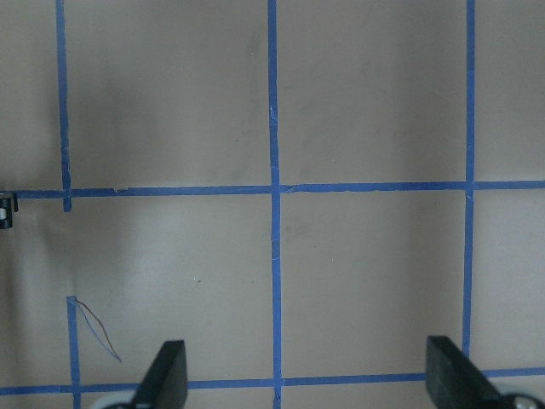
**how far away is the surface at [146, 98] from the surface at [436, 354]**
Approximately 42.4 cm.

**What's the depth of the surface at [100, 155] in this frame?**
Approximately 46.6 cm.

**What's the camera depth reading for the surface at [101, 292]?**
Approximately 47.7 cm.

